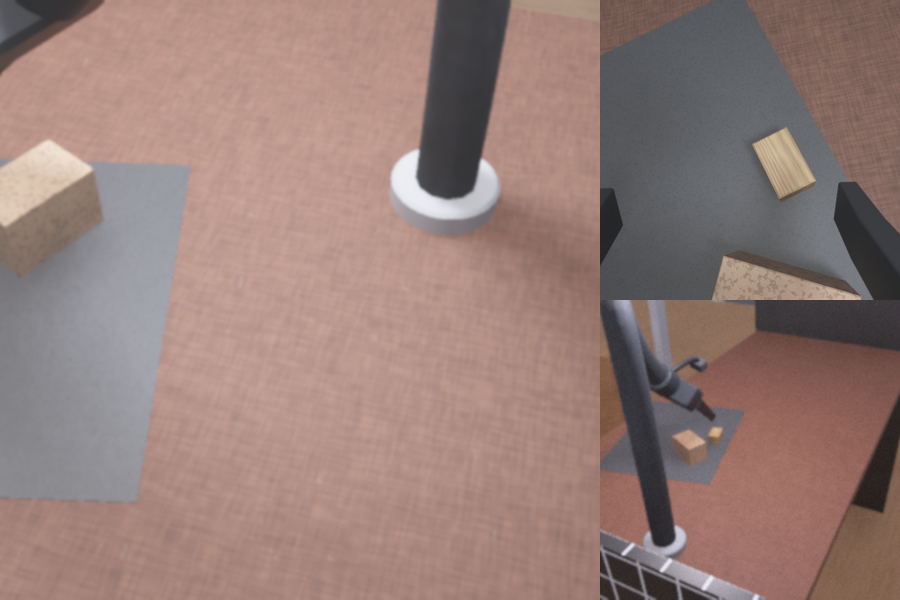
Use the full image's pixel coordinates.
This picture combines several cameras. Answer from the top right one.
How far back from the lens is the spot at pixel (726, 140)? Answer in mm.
Depth: 264 mm.

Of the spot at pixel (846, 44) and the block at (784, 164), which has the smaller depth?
It looks like the block at (784, 164) is nearer.

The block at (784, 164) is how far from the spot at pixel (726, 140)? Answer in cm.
About 6.8 cm apart.

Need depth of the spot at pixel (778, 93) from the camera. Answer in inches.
10.6 in.

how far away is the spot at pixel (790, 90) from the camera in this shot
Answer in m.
Its depth is about 0.268 m.

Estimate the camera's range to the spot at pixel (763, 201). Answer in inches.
I'd say 9.6 in.

